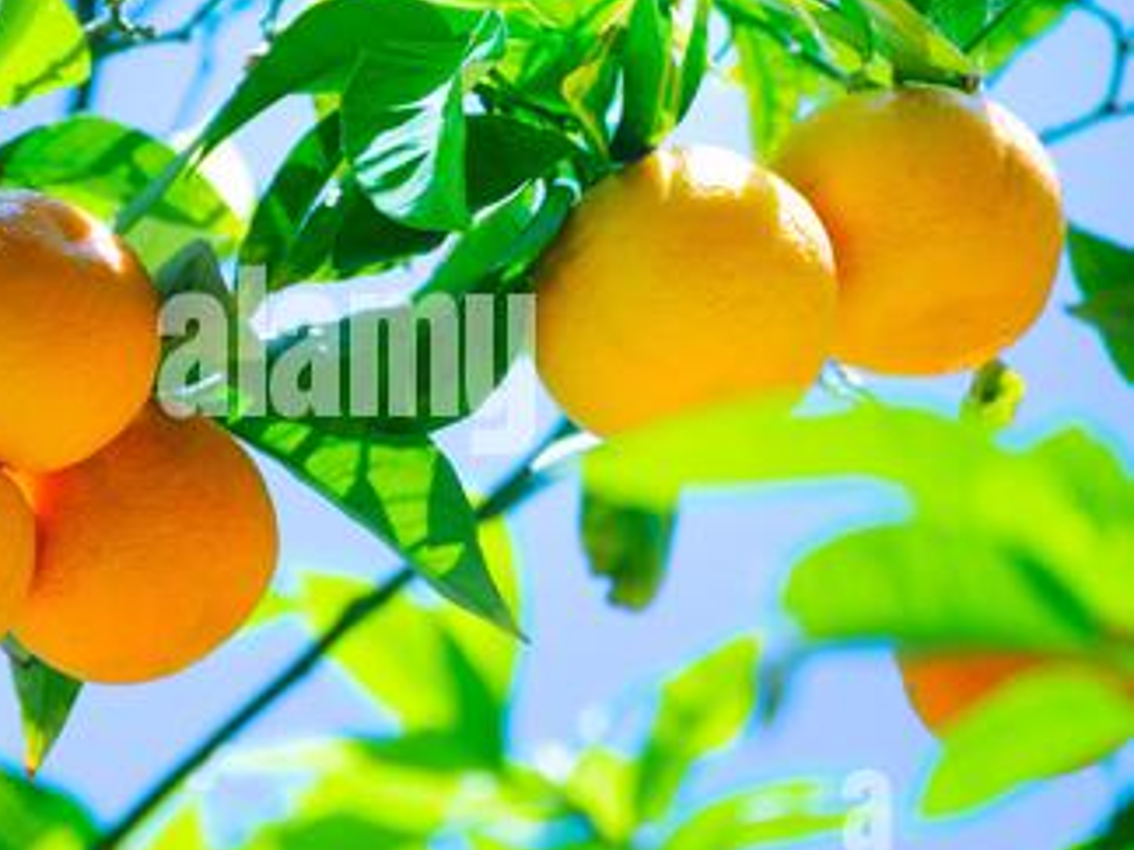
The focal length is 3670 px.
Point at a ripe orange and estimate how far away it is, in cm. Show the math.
Position in the image: (684, 292)
Edge pixels: (540, 362), (820, 225)
Size in pixels = sqrt((820 - 540)^2 + (362 - 225)^2) = 312 px
Actual size: about 7.3 cm
Depth = focal length * actual size / size in pixels = 3670 * 7.3 / 312 = 85.9 cm
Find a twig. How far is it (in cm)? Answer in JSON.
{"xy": [302, 669], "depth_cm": 121.7}
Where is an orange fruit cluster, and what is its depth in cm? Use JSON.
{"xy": [15, 470], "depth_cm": 87.9}
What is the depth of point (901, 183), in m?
0.89
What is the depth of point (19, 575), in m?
0.86
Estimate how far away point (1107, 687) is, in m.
0.54
